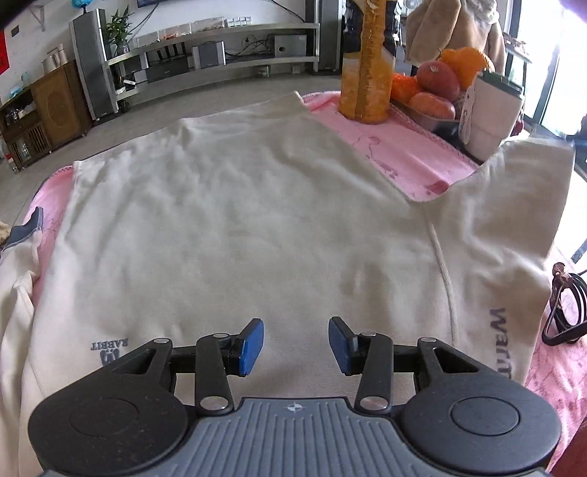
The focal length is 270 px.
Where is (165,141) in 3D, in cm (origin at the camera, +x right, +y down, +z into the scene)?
(-17.9, -16.2, 32.0)

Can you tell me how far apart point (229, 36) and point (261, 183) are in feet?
7.238

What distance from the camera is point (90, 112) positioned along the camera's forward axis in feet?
4.757

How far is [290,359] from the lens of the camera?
14.7 centimetres

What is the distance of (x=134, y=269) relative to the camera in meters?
0.185

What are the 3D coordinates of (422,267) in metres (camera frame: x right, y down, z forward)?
(0.094, 0.006, 0.188)

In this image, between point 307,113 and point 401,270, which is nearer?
point 401,270

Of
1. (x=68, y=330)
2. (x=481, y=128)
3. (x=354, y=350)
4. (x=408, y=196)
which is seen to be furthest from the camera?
(x=481, y=128)

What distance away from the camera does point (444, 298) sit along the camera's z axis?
6.72 inches

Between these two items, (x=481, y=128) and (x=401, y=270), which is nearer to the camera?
(x=401, y=270)

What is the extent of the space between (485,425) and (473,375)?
0.072 ft

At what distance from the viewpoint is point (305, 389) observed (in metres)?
0.136

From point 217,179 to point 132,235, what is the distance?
0.100 m

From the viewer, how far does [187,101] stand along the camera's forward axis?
1598mm

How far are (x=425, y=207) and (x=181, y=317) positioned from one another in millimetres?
224

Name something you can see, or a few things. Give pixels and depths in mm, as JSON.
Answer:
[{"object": "pink cloth", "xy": [389, 146], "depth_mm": 308}, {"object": "cream sweatshirt", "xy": [227, 220], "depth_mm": 218}]

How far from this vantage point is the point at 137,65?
1.426 m

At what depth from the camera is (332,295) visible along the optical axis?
6.83 inches
